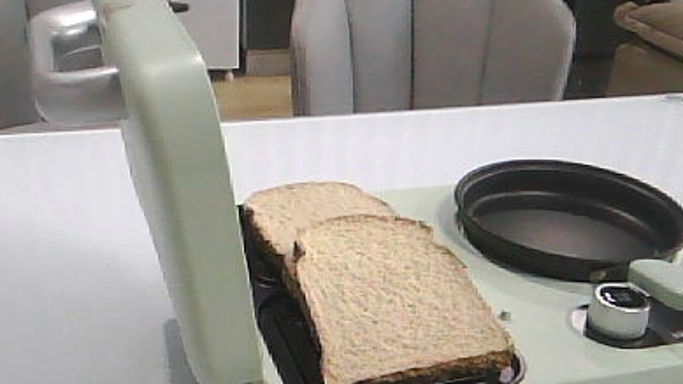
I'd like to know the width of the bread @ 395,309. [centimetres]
10.4 centimetres
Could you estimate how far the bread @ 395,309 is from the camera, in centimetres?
49.3 centimetres
